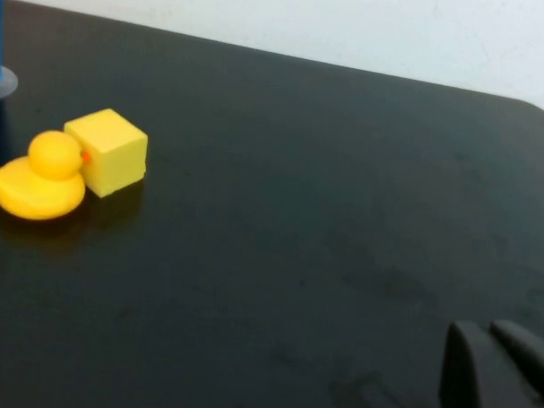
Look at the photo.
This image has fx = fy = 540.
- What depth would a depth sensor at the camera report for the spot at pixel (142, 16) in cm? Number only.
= 54.9
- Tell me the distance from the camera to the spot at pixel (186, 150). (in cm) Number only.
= 41.9
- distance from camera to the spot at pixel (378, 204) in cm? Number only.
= 43.1
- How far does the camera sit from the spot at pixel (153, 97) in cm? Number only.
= 46.0
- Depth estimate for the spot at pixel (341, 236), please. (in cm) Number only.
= 39.2
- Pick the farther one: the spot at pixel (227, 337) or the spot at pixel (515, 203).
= spot at pixel (515, 203)
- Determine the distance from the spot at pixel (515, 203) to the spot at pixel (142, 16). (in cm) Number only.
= 39.6
